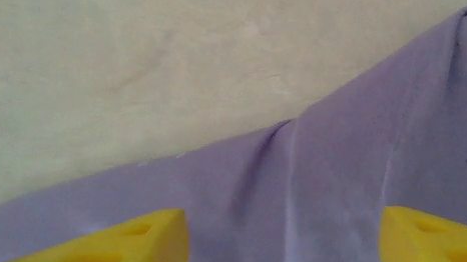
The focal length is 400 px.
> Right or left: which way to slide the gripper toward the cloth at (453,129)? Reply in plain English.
To bring the tool in line with the cloth at (453,129), nudge it right.
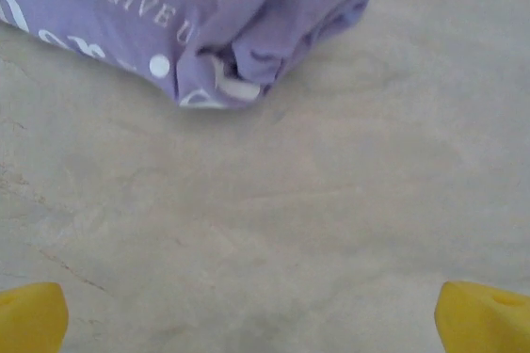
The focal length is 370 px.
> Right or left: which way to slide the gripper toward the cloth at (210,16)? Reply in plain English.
To bring the tool in line with the cloth at (210,16), nudge it left.
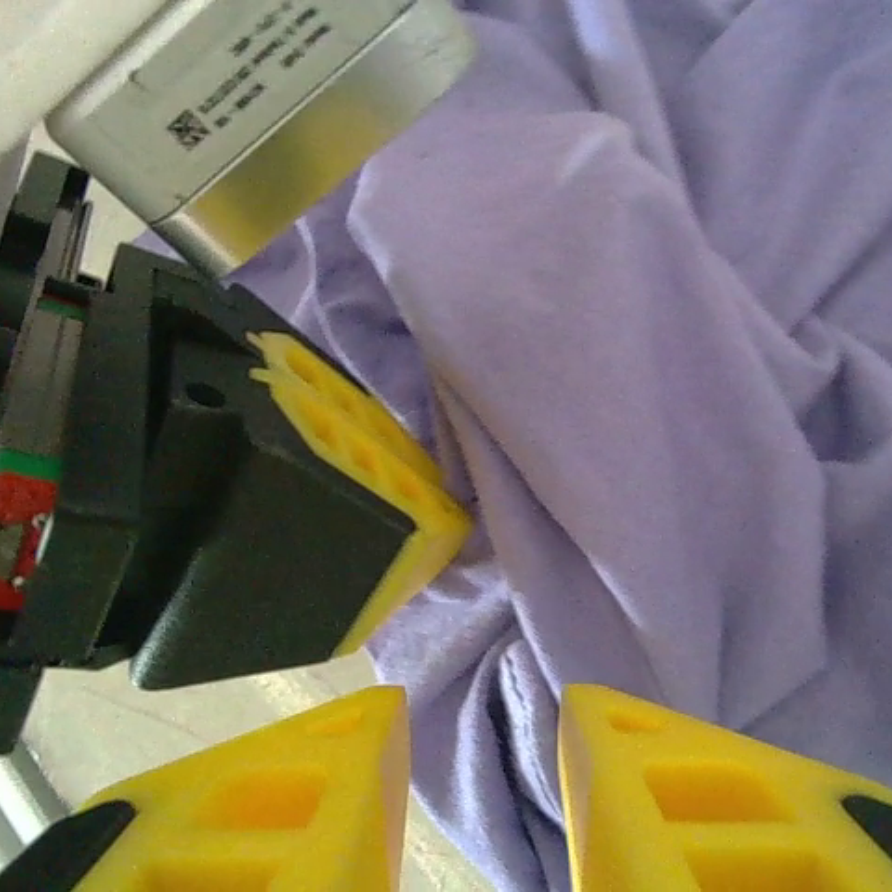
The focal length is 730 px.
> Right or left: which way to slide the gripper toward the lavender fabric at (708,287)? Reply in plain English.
To bring the tool in line with the lavender fabric at (708,287), nudge it right.
